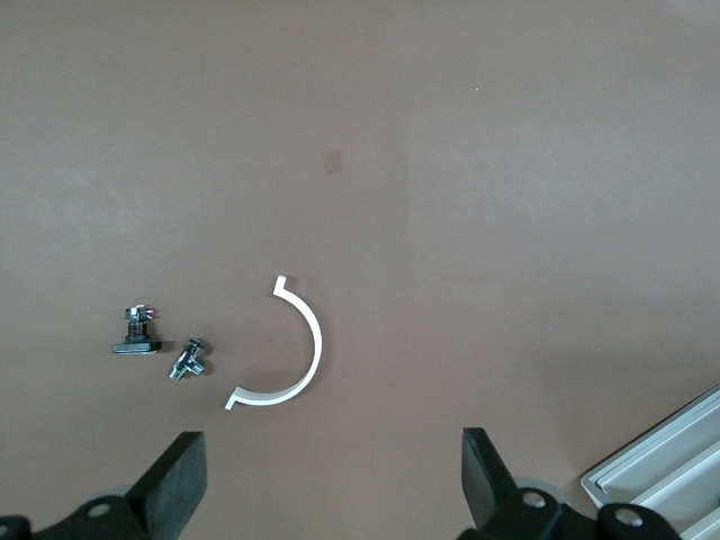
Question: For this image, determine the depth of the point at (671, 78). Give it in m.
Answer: ~0.581 m

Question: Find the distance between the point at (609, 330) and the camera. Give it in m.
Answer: ~0.609 m

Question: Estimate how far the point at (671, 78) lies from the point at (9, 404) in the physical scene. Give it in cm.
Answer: ~101.1 cm

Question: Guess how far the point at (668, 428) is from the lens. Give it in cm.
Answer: ~59.3 cm

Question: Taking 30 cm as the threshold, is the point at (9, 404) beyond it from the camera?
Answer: yep

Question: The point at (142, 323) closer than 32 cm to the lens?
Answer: nope

